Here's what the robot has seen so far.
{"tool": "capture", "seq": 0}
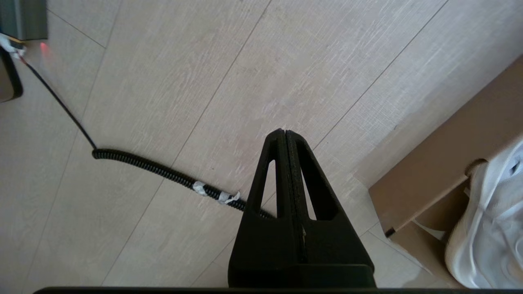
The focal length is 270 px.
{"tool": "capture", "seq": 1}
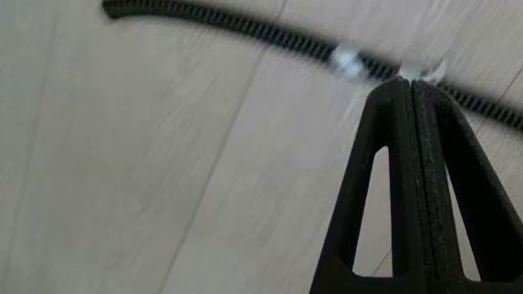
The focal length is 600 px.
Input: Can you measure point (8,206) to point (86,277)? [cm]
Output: 13.0
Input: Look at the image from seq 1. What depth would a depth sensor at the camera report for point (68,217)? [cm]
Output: 76.4
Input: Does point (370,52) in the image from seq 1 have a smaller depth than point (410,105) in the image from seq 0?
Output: no
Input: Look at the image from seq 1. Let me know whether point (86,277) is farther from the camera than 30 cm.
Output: yes
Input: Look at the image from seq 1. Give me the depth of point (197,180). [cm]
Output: 65.3
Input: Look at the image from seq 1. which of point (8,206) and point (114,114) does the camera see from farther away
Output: point (8,206)
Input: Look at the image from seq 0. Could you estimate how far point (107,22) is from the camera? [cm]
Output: 44.8
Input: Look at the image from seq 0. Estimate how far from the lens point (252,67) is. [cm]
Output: 44.2
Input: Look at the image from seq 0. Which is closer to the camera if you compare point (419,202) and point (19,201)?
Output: point (419,202)
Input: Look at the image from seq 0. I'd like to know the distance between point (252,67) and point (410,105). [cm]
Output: 26.5
